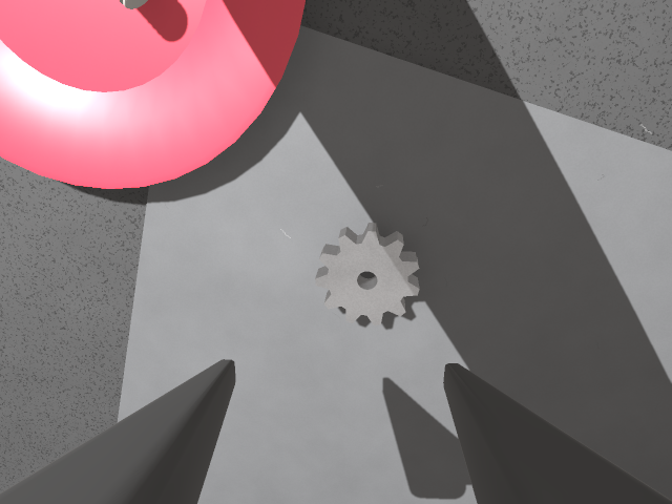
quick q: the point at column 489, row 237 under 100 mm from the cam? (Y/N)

N

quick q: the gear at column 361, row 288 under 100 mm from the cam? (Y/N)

N

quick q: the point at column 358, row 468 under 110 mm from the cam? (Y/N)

N

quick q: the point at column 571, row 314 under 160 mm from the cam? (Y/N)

N

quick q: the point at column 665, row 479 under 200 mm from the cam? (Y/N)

N

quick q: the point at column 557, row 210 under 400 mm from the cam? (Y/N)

Y

